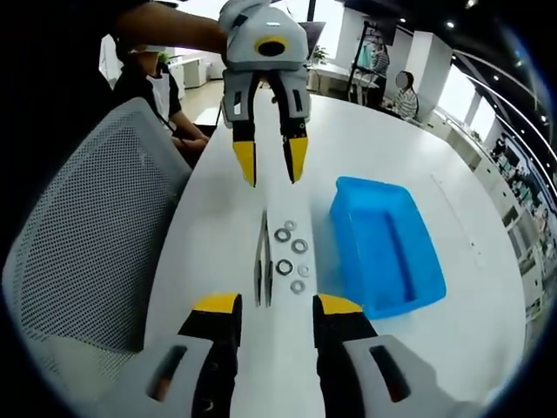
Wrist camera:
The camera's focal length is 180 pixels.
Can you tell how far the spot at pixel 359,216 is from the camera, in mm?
Approx. 248 mm
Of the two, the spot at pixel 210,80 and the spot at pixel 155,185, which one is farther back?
The spot at pixel 210,80
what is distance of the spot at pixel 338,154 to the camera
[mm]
Approx. 350 mm
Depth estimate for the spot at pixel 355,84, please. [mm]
Approx. 1658 mm
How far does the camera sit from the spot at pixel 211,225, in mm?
Approx. 215 mm
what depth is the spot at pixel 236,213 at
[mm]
Approx. 231 mm
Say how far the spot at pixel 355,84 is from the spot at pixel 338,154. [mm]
Approx. 2064 mm
